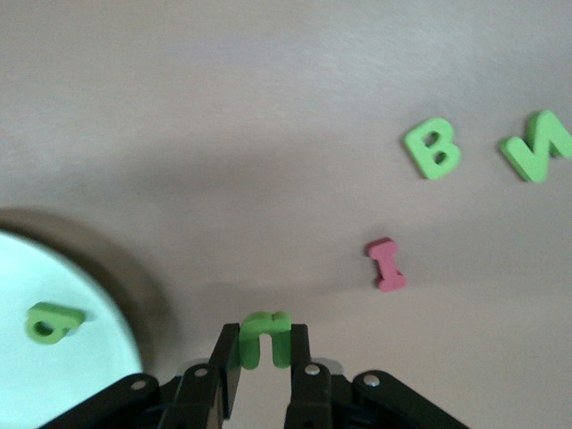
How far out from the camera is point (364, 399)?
0.339 ft

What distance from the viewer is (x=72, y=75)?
0.19 m

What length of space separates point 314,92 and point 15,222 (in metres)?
0.20

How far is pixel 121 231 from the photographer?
0.697 feet

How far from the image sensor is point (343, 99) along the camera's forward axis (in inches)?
7.58

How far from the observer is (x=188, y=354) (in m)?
0.24

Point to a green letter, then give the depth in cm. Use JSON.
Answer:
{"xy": [281, 341], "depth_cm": 14.9}

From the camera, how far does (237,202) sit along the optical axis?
0.21 metres

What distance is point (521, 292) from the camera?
0.736ft

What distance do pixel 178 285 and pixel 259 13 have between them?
0.17 metres

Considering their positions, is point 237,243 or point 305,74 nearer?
point 305,74

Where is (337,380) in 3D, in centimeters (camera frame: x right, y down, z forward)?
(1.7, 5.7, 11.8)

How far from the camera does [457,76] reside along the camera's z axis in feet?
0.62

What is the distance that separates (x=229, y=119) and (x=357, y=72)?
0.08 m

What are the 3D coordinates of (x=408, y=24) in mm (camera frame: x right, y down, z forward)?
(64, -102, 182)

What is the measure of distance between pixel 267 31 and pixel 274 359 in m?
0.17

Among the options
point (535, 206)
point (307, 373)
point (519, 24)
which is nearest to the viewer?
point (307, 373)

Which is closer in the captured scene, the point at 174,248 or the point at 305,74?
the point at 305,74
